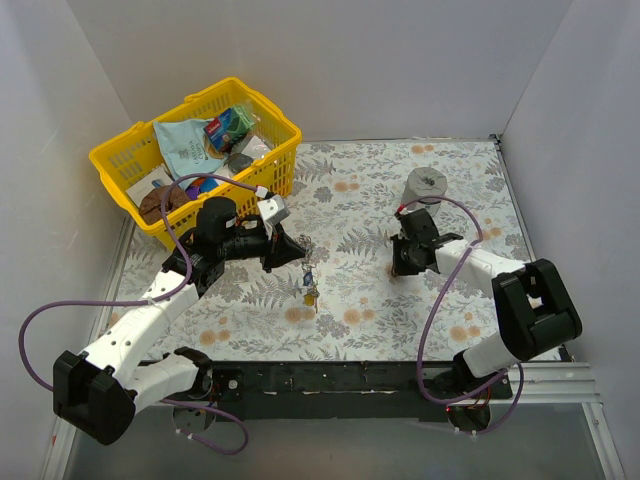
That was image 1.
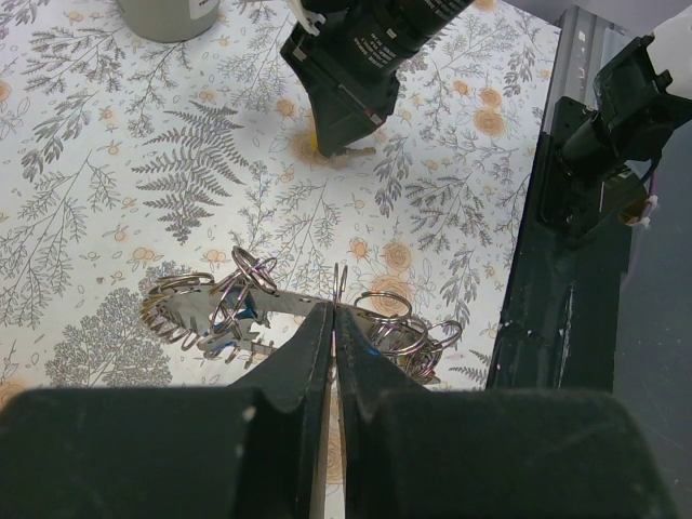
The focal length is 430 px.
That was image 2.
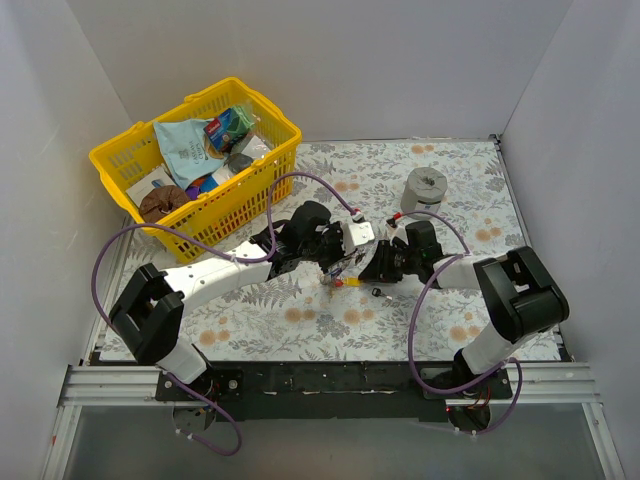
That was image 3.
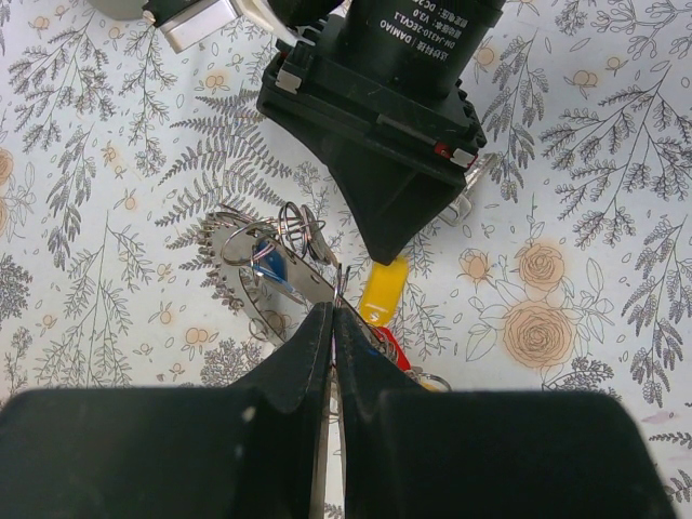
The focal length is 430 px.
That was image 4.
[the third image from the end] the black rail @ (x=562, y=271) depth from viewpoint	17.5 inches
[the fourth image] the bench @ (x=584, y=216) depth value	10.0 inches
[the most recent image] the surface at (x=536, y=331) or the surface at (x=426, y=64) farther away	the surface at (x=536, y=331)
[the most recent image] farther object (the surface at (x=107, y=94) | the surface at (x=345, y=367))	the surface at (x=107, y=94)
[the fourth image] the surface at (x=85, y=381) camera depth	11.9 inches
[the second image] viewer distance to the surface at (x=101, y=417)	1.3 inches
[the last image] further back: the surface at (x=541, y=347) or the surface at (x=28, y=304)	the surface at (x=28, y=304)
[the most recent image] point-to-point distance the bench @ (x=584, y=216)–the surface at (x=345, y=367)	8.9 inches
